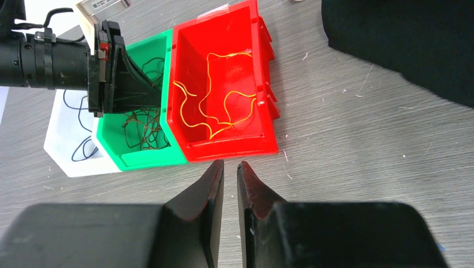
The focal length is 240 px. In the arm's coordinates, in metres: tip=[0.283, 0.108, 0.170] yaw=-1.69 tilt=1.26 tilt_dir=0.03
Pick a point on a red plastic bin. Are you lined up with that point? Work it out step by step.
Red plastic bin: at (227, 33)
Where the gripper would land if lowered vertically: (288, 193)
Error right in the image ≈ -0.051 m
Error up in the image ≈ 0.210 m
Image right, in the arm's axes = (cos(yaw), sin(yaw)) = (cos(-1.69), sin(-1.69)) = (-0.119, -0.993)
Image up, in the arm's axes = (-sin(yaw), cos(yaw)) = (0.993, -0.119)
Move = error right × image right + error up × image up = -0.051 × (-0.119, -0.993) + 0.210 × (0.993, -0.119) = (0.215, 0.026) m
Goal = tip + move = (0.283, 0.108) + (0.215, 0.026) = (0.498, 0.134) m
Length of the move = √(0.215² + 0.026²) = 0.217 m
Lined up (within 0.02 m)? 0.217 ≥ 0.02, so no
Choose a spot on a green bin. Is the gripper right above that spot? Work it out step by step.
Green bin: at (132, 158)
Where the gripper would land if lowered vertically: (288, 193)
Error right in the image ≈ -0.208 m
Error up in the image ≈ 0.056 m
Image right, in the arm's axes = (cos(yaw), sin(yaw)) = (cos(-1.69), sin(-1.69)) = (-0.119, -0.993)
Image up, in the arm's axes = (-sin(yaw), cos(yaw)) = (0.993, -0.119)
Move = error right × image right + error up × image up = -0.208 × (-0.119, -0.993) + 0.056 × (0.993, -0.119) = (0.080, 0.200) m
Goal = tip + move = (0.283, 0.108) + (0.080, 0.200) = (0.363, 0.308) m
Length of the move = √(0.080² + 0.200²) = 0.215 m
Lined up (within 0.02 m)? 0.215 ≥ 0.02, so no
